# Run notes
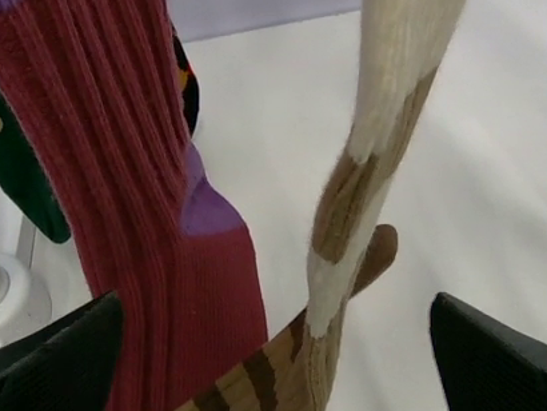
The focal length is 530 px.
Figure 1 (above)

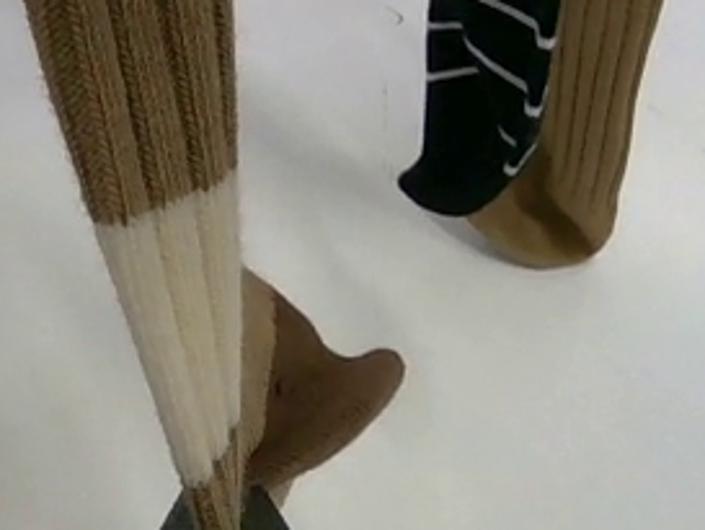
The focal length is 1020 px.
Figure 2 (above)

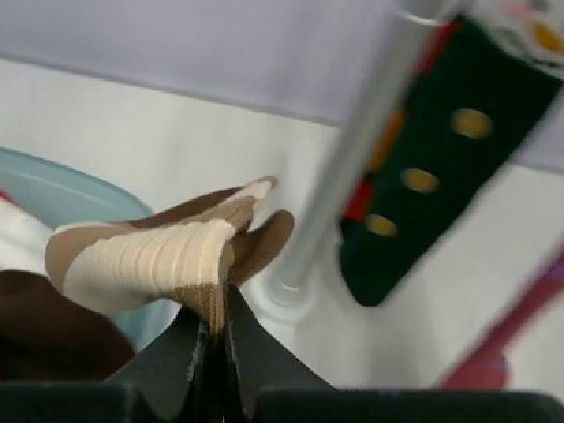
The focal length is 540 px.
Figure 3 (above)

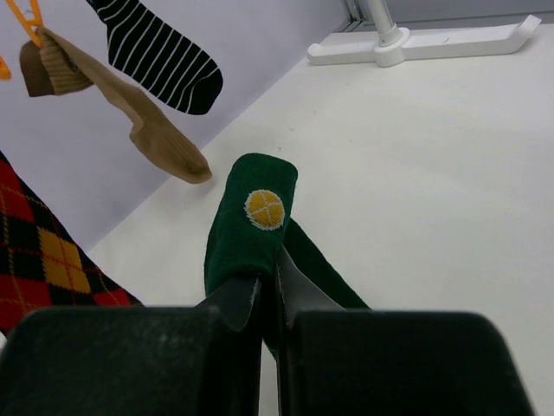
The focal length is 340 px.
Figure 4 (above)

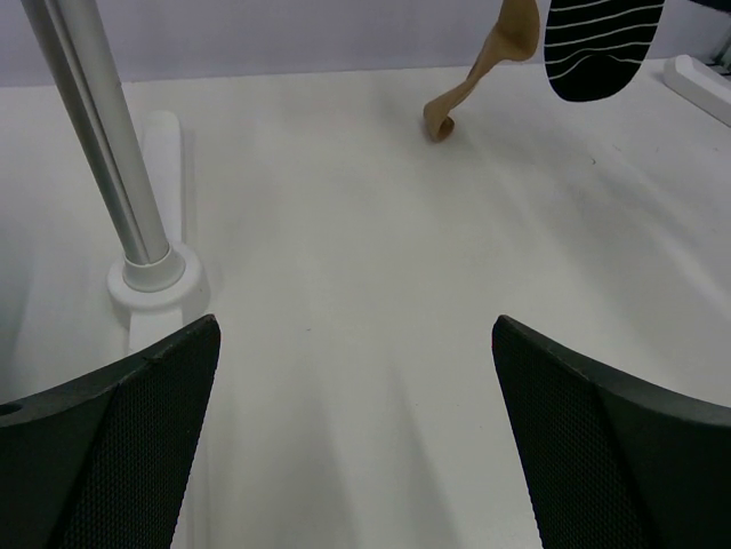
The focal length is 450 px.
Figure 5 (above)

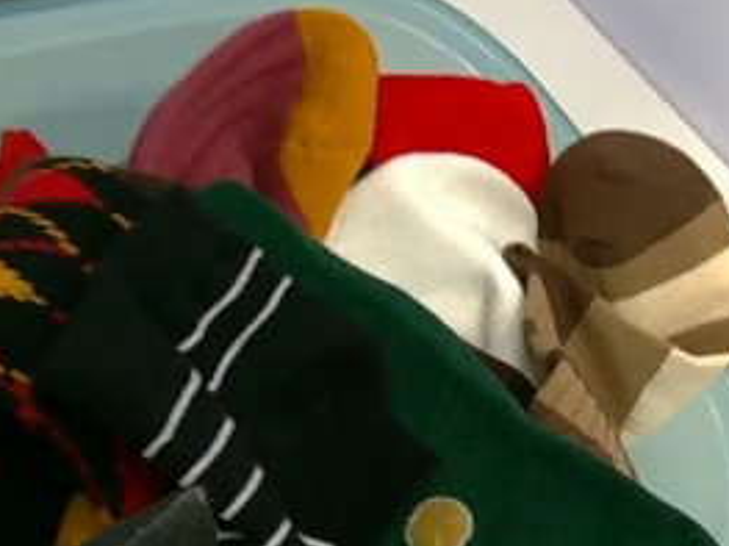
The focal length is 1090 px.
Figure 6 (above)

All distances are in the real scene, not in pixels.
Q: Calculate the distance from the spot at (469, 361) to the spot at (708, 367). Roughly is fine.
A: 120mm
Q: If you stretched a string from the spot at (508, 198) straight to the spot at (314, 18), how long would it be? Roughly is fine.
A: 82mm
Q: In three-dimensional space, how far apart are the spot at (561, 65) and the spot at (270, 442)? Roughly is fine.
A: 392mm
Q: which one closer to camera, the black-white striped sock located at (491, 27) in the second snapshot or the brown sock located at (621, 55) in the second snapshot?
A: the black-white striped sock
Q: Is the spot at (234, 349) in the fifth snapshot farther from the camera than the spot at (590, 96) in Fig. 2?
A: no
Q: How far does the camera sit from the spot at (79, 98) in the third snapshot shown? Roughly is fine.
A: 552mm
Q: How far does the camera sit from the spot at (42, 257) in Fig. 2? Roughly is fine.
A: 339mm
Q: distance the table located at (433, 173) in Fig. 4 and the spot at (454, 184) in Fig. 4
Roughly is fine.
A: 26mm
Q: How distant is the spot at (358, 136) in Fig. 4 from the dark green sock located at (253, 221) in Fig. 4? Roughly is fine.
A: 341mm
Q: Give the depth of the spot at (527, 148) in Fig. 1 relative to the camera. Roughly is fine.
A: 343mm
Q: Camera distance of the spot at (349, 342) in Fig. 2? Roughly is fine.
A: 322mm
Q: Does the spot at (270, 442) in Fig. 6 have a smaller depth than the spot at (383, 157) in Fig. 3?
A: yes
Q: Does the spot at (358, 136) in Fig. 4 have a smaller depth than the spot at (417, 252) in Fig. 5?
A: no
